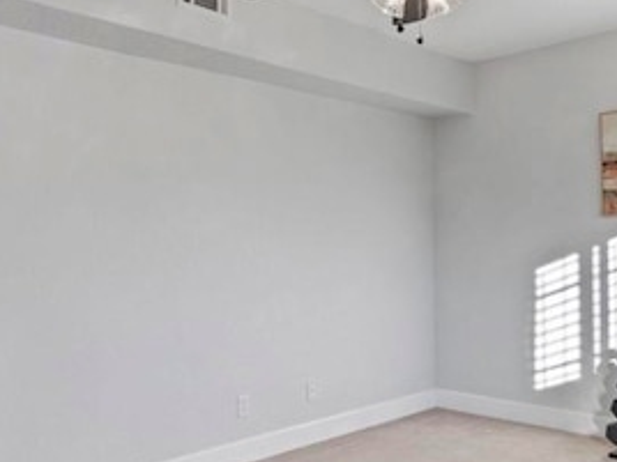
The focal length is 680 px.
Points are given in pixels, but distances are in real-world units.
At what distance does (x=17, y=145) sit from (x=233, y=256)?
4.31 ft

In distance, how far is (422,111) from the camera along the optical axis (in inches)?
199

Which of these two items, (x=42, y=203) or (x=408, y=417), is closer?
(x=42, y=203)

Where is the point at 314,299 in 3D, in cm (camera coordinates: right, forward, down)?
(5, 444, 46)

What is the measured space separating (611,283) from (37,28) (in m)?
3.61

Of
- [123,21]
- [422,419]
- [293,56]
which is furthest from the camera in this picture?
[422,419]

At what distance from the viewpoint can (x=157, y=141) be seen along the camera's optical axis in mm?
3677

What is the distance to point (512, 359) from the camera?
4798mm

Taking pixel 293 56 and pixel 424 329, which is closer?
pixel 293 56

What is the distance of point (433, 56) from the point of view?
15.8 ft

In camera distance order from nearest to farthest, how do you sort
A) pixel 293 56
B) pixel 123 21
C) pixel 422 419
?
pixel 123 21, pixel 293 56, pixel 422 419

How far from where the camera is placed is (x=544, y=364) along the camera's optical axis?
4.61 m

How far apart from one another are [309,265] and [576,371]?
1.93 meters

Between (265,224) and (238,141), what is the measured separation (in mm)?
525

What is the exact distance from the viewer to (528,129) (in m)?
4.77

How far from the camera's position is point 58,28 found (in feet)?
10.5

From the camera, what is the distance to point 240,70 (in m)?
3.88

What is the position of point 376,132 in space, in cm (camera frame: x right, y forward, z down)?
(50, 491, -71)

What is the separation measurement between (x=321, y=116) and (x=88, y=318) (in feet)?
6.65

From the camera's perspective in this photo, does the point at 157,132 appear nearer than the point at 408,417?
Yes

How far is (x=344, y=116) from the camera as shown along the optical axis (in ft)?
15.4

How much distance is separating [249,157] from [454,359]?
2333mm

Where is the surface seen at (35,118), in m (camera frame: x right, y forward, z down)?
(-1.25, 3.23, -0.51)
